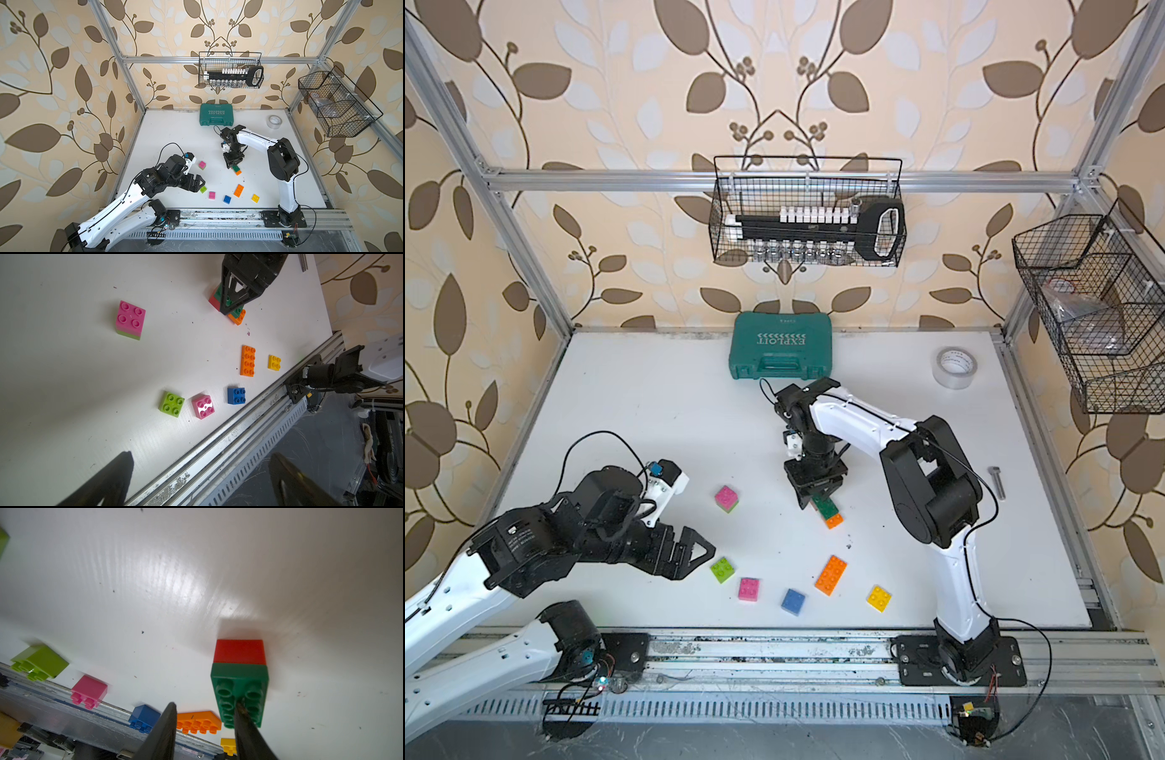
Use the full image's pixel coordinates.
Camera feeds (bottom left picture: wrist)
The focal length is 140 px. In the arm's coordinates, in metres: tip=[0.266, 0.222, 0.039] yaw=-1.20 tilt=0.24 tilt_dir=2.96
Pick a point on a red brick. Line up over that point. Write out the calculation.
Red brick: pixel (240, 650)
Where the gripper would land: (210, 666)
Gap right in the picture ≈ 0.020 m
Gap up in the picture ≈ 0.033 m
Picture right, in the arm's axes = (cos(yaw), sin(yaw)) = (cos(-1.20), sin(-1.20)) = (0.362, -0.932)
Picture up, in the arm's axes = (-sin(yaw), cos(yaw)) = (0.932, 0.362)
Move = gap right × picture right + gap up × picture up = 0.020 × (0.362, -0.932) + 0.033 × (0.932, 0.362) = (0.038, -0.007) m
New position = tip + move = (0.266, 0.222) + (0.038, -0.007) = (0.304, 0.215) m
Length of the move = √(0.038² + (-0.007)²) = 0.039 m
Already lined up (within 0.02 m)? 0.039 ≥ 0.02, so no
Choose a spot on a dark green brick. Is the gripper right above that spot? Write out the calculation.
Dark green brick: pixel (240, 682)
Where the gripper would land: (210, 666)
Gap right in the picture ≈ 0.019 m
Gap up in the picture ≈ 0.028 m (measured in the arm's xy plane; from this camera angle, the point appears below the landing spot)
Picture right, in the arm's axes = (cos(yaw), sin(yaw)) = (cos(-1.20), sin(-1.20)) = (0.362, -0.932)
Picture up, in the arm's axes = (-sin(yaw), cos(yaw)) = (0.932, 0.362)
Move = gap right × picture right + gap up × picture up = 0.019 × (0.362, -0.932) + 0.028 × (0.932, 0.362) = (0.033, -0.008) m
New position = tip + move = (0.266, 0.222) + (0.033, -0.008) = (0.299, 0.214) m
Length of the move = √(0.033² + (-0.008)²) = 0.034 m
Lined up (within 0.02 m)? 0.034 ≥ 0.02, so no
